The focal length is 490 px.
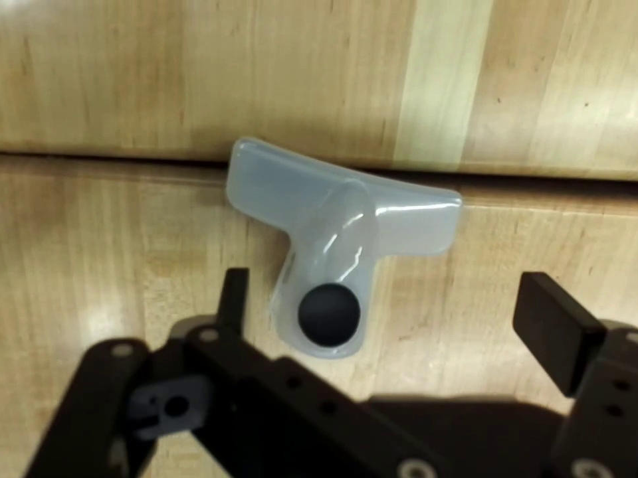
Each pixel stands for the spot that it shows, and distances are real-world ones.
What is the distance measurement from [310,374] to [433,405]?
0.082ft

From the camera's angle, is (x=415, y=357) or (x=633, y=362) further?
(x=415, y=357)

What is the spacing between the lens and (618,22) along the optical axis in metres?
0.171

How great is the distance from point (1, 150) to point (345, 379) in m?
0.171

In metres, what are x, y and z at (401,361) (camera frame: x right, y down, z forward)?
(0.037, 0.056, 0.224)

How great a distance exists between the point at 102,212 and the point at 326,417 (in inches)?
5.57

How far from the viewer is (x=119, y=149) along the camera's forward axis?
17.9 cm

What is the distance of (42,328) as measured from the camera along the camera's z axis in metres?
0.205

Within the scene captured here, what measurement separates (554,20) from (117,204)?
0.170 metres

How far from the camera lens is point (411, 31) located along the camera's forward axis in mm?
168

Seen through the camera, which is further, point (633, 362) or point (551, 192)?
point (551, 192)

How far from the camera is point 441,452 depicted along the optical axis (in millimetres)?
84

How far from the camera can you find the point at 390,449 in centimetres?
7.4

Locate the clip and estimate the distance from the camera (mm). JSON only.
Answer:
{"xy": [333, 255], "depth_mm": 165}

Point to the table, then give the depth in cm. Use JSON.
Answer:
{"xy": [69, 252], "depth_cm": 19.3}

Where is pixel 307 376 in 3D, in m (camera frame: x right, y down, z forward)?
(-0.002, 0.026, 0.094)

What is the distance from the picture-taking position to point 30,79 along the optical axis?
0.545ft

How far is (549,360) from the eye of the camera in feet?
0.475

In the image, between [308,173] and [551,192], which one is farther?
[551,192]
